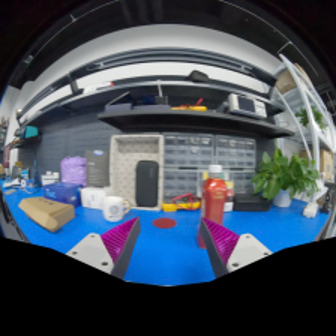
Please estimate the real-world length of the dark panel at (x=138, y=170), taking its longest visible dimension. Round it. Use a full sentence.
The longest measurement of the dark panel at (x=138, y=170) is around 22 cm.
Distance of the dark shelf at (x=195, y=115) from the lens? Round it. Use a full sentence.
From where the picture was taken, the dark shelf at (x=195, y=115) is about 56 cm away.
